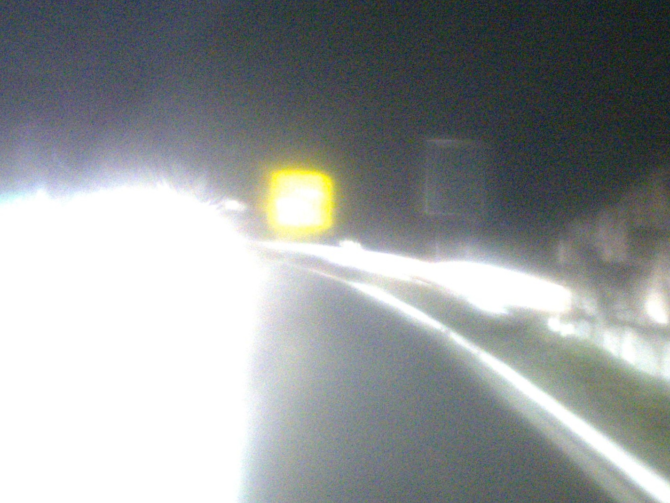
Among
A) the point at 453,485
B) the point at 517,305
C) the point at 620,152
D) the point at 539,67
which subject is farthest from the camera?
the point at 539,67

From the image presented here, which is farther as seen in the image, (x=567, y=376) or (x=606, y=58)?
(x=606, y=58)

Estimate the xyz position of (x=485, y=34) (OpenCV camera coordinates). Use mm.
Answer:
(5515, -7906, 59032)

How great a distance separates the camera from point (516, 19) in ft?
194

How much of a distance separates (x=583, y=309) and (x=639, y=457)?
27.3ft

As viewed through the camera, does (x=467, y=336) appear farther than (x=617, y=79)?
No

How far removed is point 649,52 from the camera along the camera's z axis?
37852 millimetres

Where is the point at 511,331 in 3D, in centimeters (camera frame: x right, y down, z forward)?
(249, 113, 2270)

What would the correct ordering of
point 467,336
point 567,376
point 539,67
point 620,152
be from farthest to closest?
point 539,67 → point 620,152 → point 467,336 → point 567,376

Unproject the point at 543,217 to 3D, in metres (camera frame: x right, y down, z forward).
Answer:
(4.89, -0.80, 37.65)

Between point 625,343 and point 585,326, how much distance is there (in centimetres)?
243

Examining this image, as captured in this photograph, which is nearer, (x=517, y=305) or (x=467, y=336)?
(x=467, y=336)

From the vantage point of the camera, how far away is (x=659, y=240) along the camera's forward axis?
14.9 m

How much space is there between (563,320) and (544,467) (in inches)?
473

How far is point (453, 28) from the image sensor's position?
58.8 meters

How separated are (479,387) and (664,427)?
4.75m

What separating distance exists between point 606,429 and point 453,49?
1892 inches

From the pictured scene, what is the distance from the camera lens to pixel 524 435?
490 inches

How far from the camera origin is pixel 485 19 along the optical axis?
59.1m

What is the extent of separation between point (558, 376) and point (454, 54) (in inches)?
1770

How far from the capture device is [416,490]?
9.78 m

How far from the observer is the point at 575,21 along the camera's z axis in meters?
37.1

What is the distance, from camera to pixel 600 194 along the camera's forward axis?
31.2m
